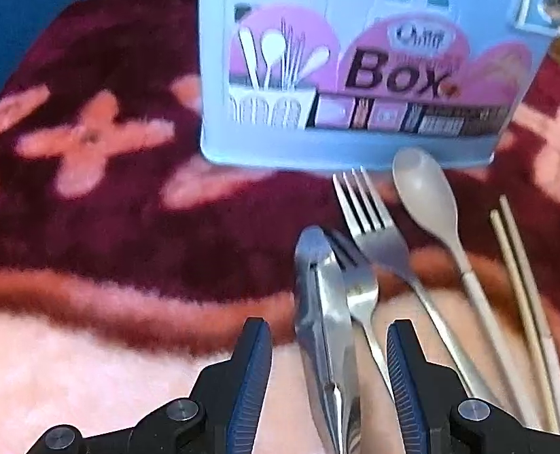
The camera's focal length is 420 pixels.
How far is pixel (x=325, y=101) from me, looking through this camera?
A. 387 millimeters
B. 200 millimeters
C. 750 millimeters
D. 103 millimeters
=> B
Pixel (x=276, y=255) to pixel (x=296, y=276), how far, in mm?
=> 14 millimeters
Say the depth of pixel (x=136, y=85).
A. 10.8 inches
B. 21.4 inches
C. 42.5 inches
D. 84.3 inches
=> A
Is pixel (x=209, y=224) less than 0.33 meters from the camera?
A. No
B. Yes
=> B
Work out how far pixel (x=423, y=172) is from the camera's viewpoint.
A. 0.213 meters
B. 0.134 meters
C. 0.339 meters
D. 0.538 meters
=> A
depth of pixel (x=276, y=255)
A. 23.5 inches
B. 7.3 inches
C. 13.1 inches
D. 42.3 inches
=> B
